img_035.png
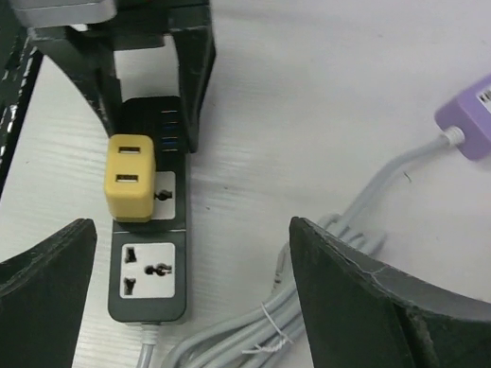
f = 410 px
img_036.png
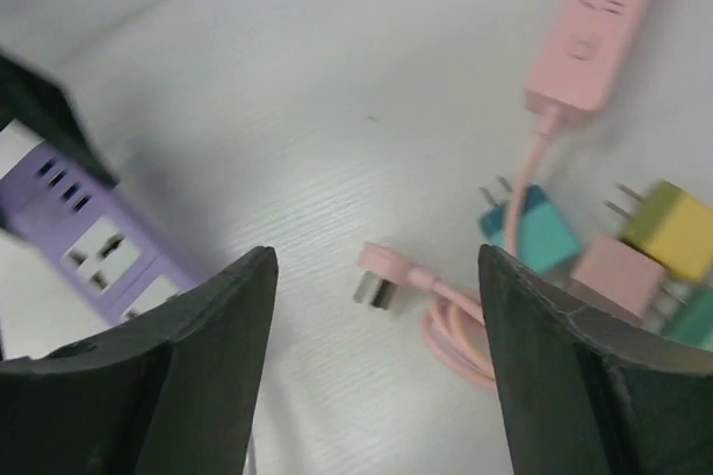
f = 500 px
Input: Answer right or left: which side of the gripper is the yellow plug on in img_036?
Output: Right
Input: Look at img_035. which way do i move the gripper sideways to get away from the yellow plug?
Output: Right
